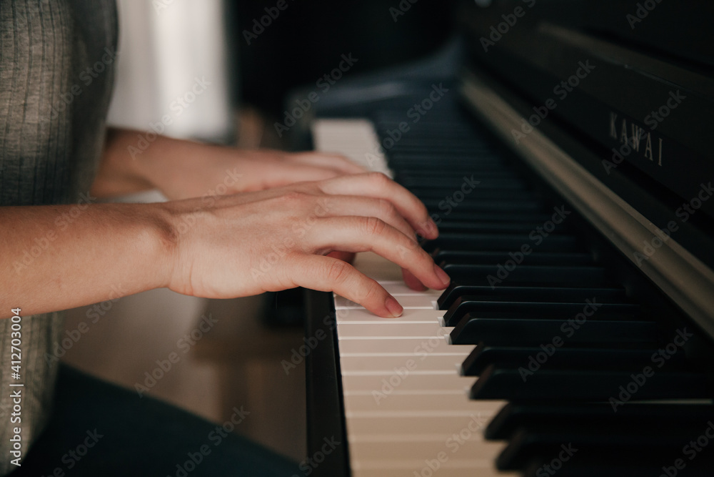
(1) What's the depth of the white piano key at 419,402 in this frame in centimetres? Roughly is fine.
Solution: 34 centimetres.
(2) What's the depth to the black piano key at 562,358 in centimetres? Roughly is fine.
Solution: 35 centimetres.
(3) Work out how far the spot at pixel 513,257 is from the camera's viewpoint. Answer in centimetres. Roughly is fine.
Solution: 43 centimetres.
(4) i need the depth for the spot at pixel 652,370
Answer in centimetres. Roughly is fine.
Solution: 35 centimetres.
(5) From the black piano key at 562,358, how far is the white piano key at 419,402 in centimetres? Roughly is fine.
Solution: 6 centimetres.
(6) camera to the spot at pixel 346,187 longer than camera to the spot at pixel 382,402? Answer yes or no.
Solution: Yes.
(7) How far is the spot at pixel 513,257 to the spot at pixel 382,402 in centimetres? Roughly is fine.
Solution: 12 centimetres.
